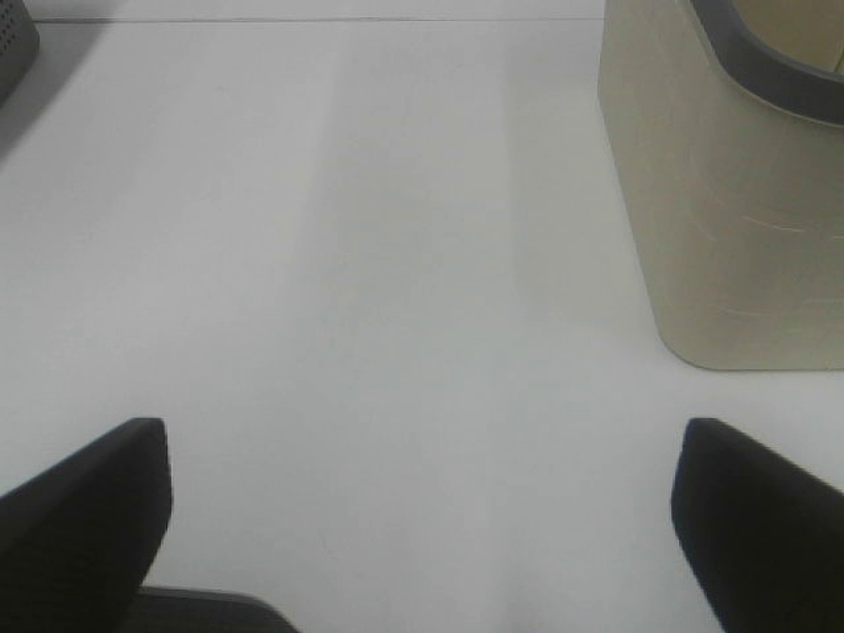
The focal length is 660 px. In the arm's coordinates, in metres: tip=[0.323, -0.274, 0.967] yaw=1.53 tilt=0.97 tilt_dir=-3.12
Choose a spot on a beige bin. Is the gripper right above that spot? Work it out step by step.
Beige bin: at (712, 212)
Where the gripper would land: below the picture
Error right in the picture ~ 0.132 m
Error up in the picture ~ 0.171 m
Picture right, in the arm's axes = (cos(yaw), sin(yaw)) = (cos(1.53), sin(1.53)) = (0.041, 0.999)
Picture up, in the arm's axes = (-sin(yaw), cos(yaw)) = (-0.999, 0.041)
Move = error right * picture right + error up * picture up = 0.132 * (0.041, 0.999) + 0.171 * (-0.999, 0.041) = (-0.165, 0.139) m
Goal = tip + move = (0.323, -0.274) + (-0.165, 0.139) = (0.158, -0.135) m
Length of the move = sqrt((-0.165)**2 + 0.139**2) = 0.216 m
Lined up (within 0.02 m)? 0.216 >= 0.02, so no
